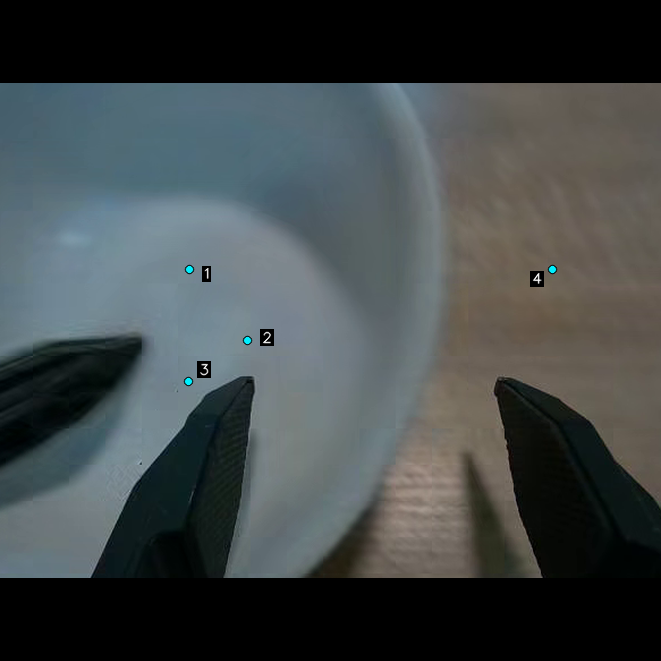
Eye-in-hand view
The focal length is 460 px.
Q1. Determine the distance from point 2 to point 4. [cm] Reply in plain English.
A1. Point 2 and point 4 are 9.1 centimeters apart.

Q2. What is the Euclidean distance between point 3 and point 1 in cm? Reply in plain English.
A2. A string stretched from point 3 to point 1 would measure 3.5 centimeters.

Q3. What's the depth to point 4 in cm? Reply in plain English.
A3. Judging by eye, point 4 is 13.5 centimeters from the camera.

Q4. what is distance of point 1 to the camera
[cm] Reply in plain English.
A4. Judging by eye, point 1 is 13.5 centimeters from the camera.

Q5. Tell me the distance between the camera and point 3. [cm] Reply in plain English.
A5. The depth of point 3 is 12.1 centimeters.

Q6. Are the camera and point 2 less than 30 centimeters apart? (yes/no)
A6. Yes

